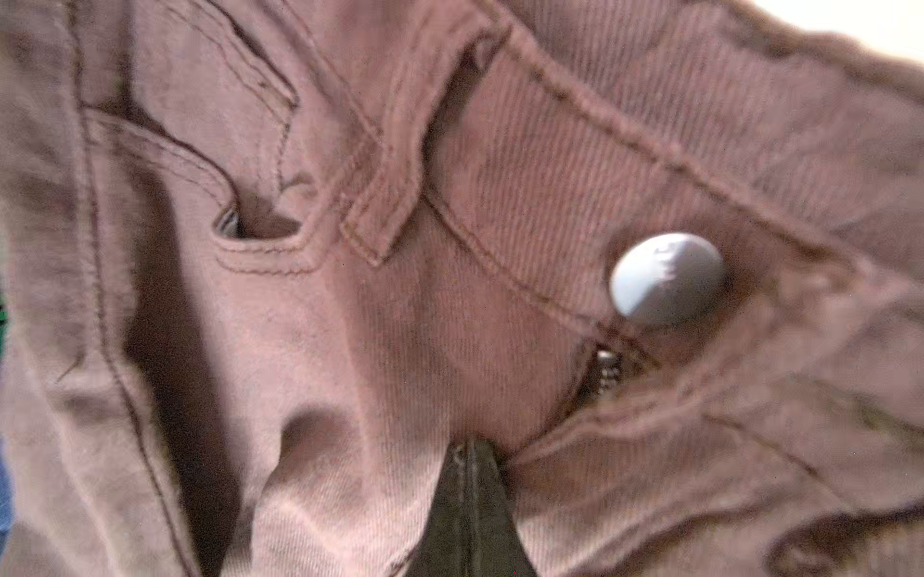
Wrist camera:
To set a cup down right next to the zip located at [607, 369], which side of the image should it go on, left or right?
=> Right.
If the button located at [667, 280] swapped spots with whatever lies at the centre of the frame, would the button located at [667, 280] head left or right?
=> Left.
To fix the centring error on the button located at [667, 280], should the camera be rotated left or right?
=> Right.
